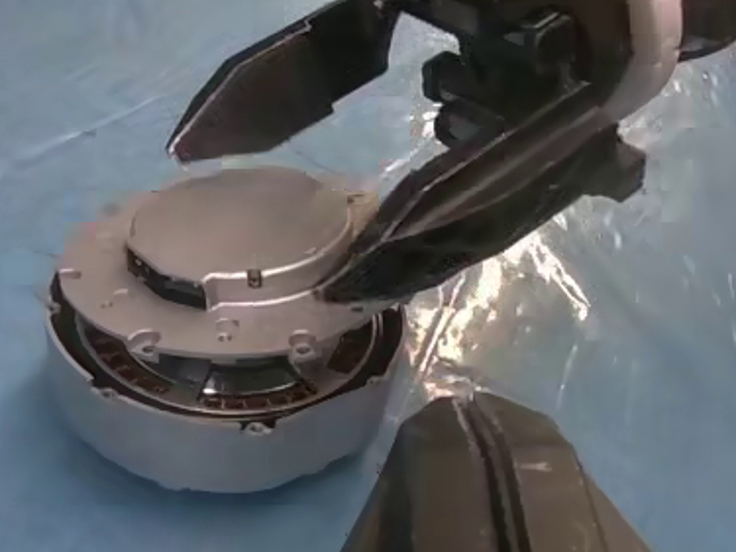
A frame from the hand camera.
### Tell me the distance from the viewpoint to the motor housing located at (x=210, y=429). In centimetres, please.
16.9 centimetres

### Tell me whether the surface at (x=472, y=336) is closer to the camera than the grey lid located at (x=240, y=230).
no

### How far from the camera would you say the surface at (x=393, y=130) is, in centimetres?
37.4 centimetres

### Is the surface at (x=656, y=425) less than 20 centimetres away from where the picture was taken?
no

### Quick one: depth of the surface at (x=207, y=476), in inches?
7.0 inches

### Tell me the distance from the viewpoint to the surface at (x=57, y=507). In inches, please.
7.1 inches

